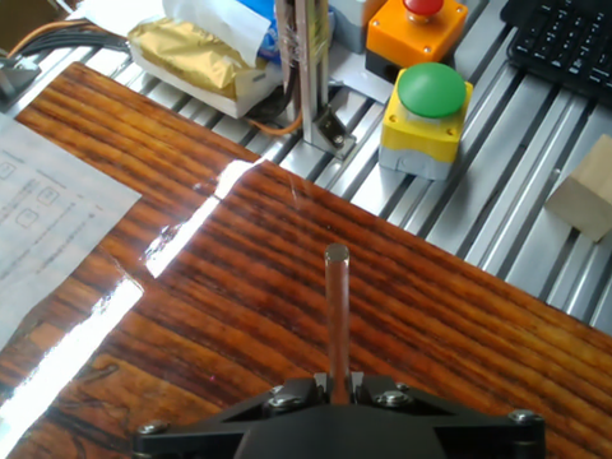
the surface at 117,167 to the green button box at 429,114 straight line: 29.6 cm
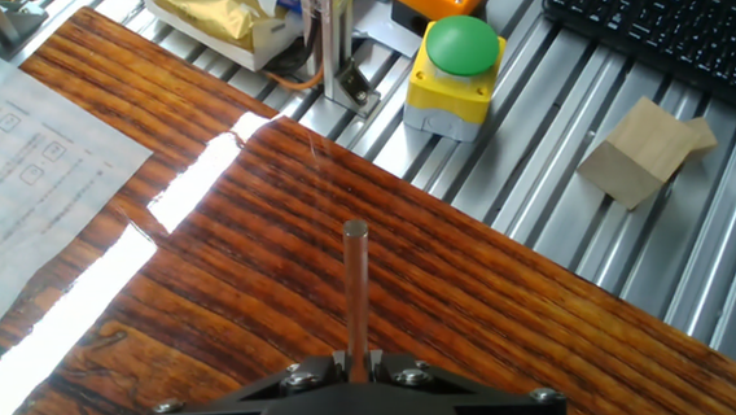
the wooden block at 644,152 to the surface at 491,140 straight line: 12.9 cm
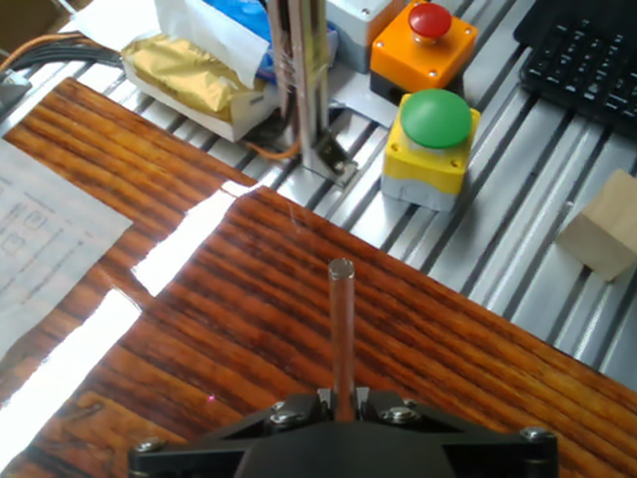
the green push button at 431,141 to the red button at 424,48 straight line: 11.8 cm
